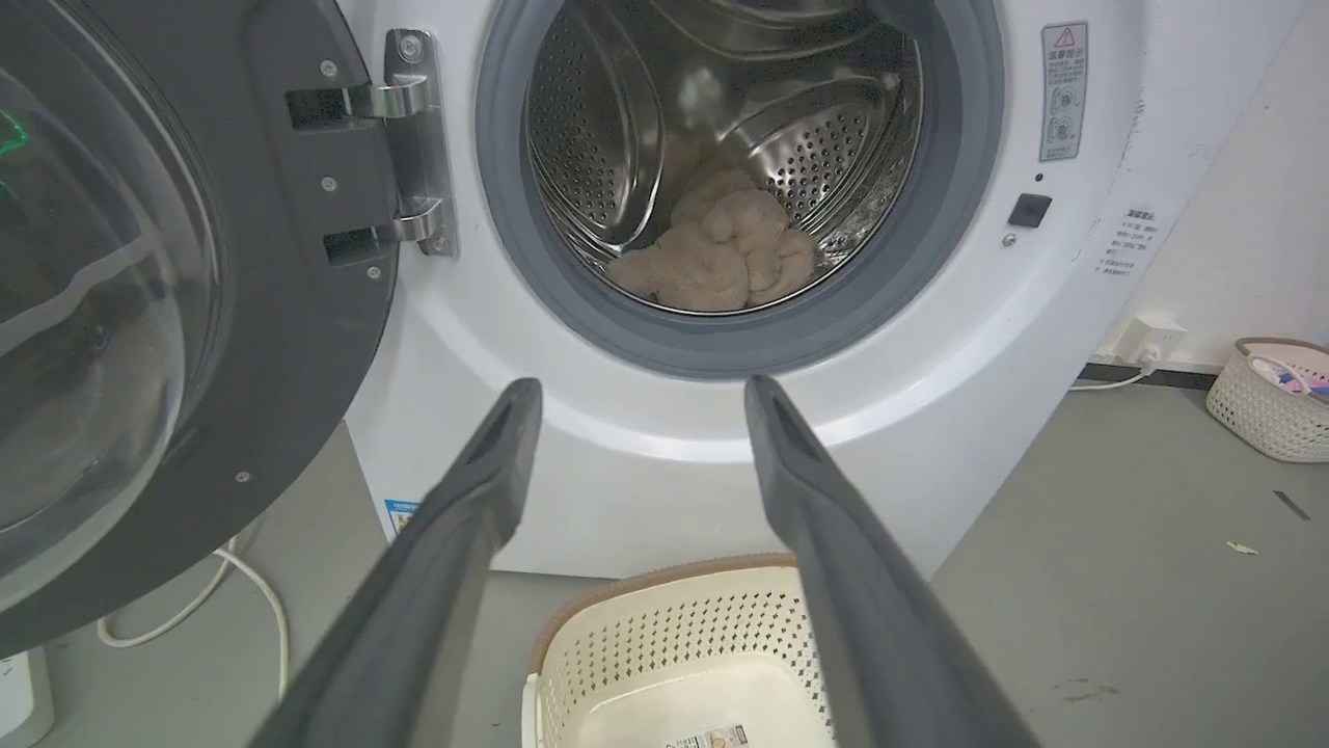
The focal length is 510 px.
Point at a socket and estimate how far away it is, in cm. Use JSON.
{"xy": [1150, 330], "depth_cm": 98.0}
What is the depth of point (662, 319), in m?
0.47
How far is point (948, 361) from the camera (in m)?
0.41
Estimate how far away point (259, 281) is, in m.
0.27
